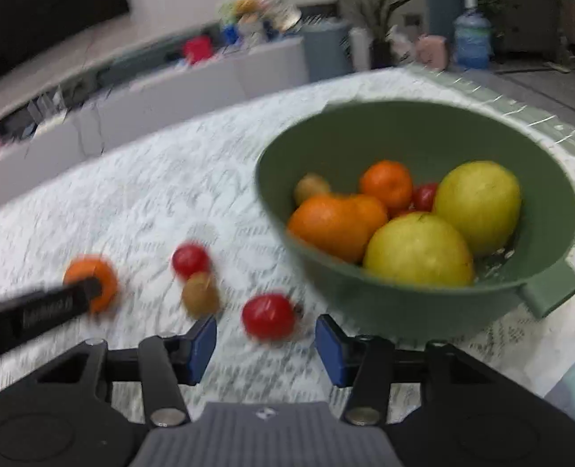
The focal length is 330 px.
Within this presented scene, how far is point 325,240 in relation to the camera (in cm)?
17.8

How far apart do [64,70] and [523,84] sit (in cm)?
283.0

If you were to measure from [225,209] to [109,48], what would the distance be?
68.13 inches

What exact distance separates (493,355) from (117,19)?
1972mm

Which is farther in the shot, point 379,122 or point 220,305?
point 379,122

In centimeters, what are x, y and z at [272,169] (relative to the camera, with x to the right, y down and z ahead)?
(-0.9, -4.1, 20.9)

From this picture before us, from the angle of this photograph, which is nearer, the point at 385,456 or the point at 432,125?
the point at 385,456

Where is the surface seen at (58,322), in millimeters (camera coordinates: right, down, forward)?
(-111, 43, 131)

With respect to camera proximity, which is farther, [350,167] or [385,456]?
[350,167]

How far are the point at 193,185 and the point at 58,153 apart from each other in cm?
153.5

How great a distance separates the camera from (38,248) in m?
0.32

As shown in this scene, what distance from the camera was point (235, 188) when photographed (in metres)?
0.34

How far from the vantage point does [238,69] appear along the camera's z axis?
5.063ft

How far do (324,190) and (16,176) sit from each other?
1876mm

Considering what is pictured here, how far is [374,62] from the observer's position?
182.6cm

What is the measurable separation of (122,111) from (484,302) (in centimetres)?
171.5

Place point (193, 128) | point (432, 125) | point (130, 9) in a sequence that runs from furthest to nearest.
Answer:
point (130, 9) > point (193, 128) > point (432, 125)

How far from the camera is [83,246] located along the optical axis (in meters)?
0.31

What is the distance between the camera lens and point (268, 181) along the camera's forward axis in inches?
7.83

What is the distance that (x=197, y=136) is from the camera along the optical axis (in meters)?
0.47

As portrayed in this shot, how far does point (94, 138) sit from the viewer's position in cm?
144.4

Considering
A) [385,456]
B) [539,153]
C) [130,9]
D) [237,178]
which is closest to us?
[385,456]

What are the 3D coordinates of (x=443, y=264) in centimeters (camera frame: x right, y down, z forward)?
(7.8, 1.5, 15.4)
